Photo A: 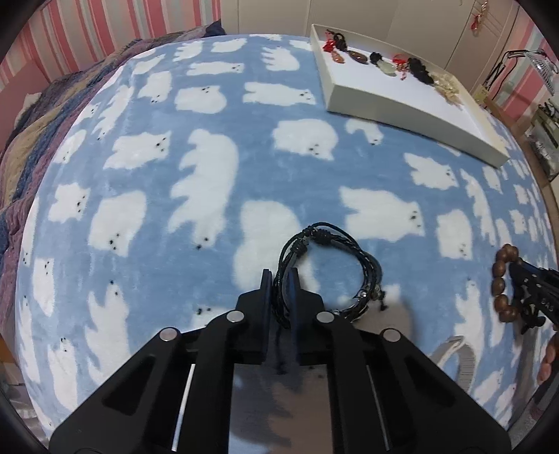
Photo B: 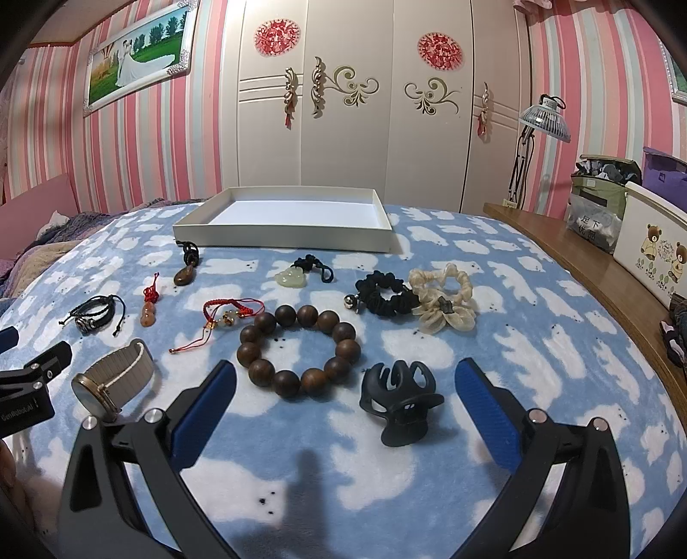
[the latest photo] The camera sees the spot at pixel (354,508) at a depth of 10.3 centimetres.
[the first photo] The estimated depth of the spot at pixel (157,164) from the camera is 15.4 centimetres.
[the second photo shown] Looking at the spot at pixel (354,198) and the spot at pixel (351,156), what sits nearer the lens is the spot at pixel (354,198).
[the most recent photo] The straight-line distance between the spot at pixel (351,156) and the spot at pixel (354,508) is 124.5 centimetres.
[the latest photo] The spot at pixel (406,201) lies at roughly 124.2 centimetres from the camera.
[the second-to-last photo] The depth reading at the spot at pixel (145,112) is 17.9 centimetres.
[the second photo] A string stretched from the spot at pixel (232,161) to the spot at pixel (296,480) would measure 132.6 centimetres.
